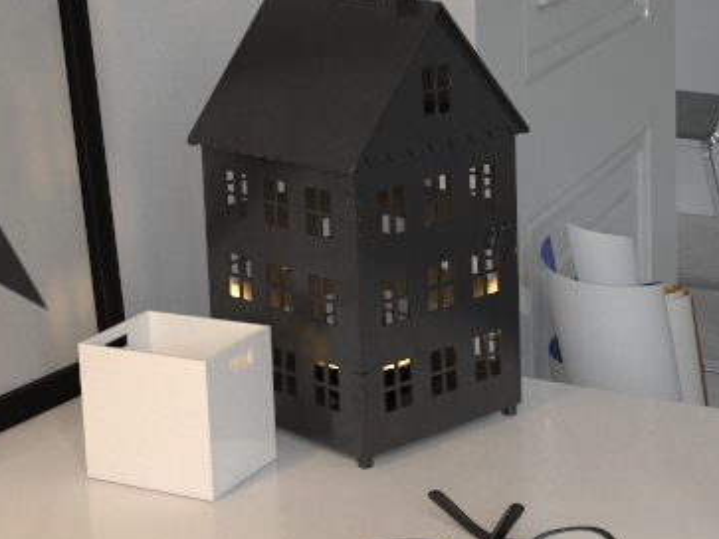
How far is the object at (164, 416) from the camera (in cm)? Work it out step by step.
Endpoints: (82, 405), (274, 405)
Physical size: about 10.1 cm
Size in the image = 274 - 82 = 192 px
Focal length: about 1760 px
Depth = focal length * physical size / size in the image = 1760 * 10.1 / 192 = 92.6 cm
